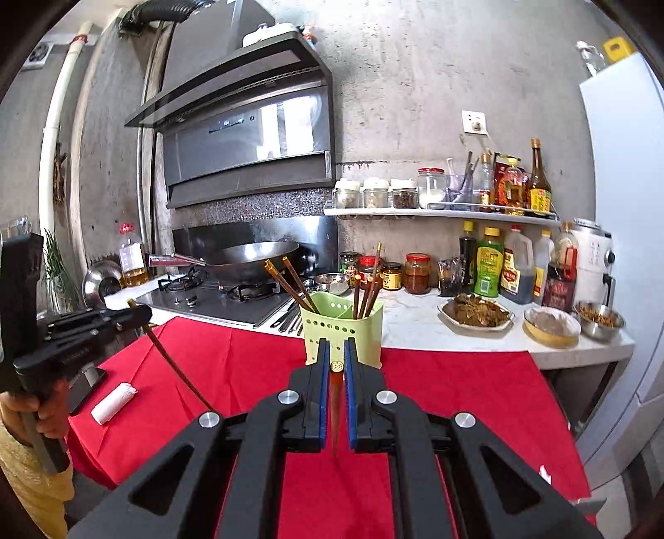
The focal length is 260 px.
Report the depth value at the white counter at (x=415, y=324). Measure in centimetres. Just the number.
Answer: 65.3
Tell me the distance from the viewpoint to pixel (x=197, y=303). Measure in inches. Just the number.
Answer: 31.7
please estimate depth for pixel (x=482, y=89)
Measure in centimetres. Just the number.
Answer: 60.9
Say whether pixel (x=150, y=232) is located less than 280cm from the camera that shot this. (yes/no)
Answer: Yes
